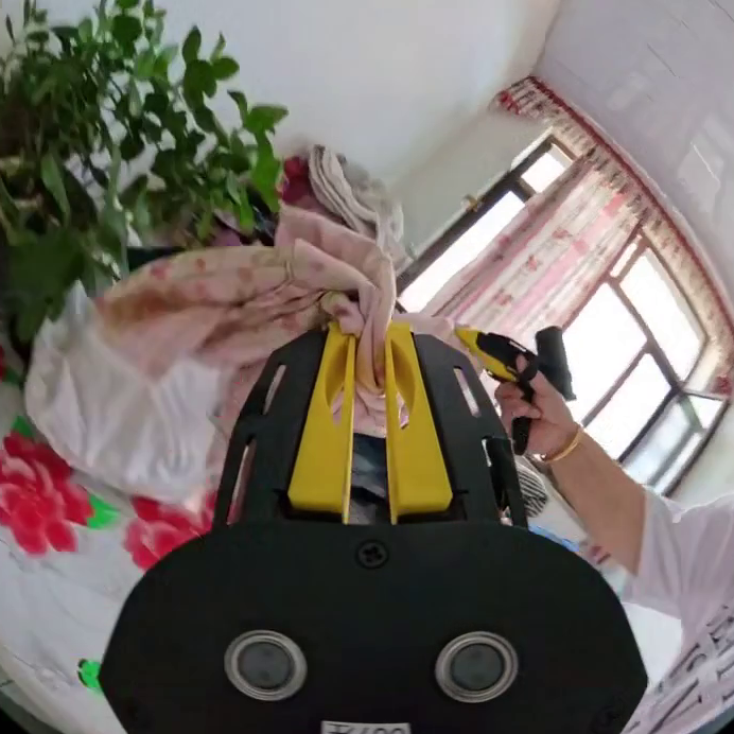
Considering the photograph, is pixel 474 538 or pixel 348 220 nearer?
pixel 474 538

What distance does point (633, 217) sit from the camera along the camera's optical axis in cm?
135.6

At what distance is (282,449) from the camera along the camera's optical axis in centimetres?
7.5

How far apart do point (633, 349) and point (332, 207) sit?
7.568 ft

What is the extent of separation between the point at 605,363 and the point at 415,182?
1.826 meters

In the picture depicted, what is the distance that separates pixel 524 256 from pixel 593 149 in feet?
3.339

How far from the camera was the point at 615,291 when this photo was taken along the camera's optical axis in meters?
1.659

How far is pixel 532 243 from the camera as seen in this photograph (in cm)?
154.5

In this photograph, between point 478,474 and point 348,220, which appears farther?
point 348,220

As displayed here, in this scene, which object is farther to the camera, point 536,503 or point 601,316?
point 601,316

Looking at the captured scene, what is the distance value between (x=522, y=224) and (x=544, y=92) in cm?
110.9

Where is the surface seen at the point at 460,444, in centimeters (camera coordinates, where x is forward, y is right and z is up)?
(7.6, 2.5, -2.1)

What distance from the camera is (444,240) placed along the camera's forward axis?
138.7 centimetres

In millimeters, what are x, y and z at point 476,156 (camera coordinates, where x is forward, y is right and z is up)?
(1453, 672, 1266)

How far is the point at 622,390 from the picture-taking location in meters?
1.766

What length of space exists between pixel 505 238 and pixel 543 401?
5.332ft

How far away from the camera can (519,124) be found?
4.487ft

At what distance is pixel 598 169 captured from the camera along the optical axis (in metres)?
1.333

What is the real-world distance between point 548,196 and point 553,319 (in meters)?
0.800

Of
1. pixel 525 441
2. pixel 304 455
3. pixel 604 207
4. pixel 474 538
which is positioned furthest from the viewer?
pixel 604 207

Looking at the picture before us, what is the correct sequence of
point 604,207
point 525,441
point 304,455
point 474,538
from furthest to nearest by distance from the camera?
point 604,207
point 525,441
point 304,455
point 474,538

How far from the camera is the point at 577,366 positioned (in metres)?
1.794

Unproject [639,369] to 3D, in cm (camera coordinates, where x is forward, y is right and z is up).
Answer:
(171.8, 206.5, -10.2)
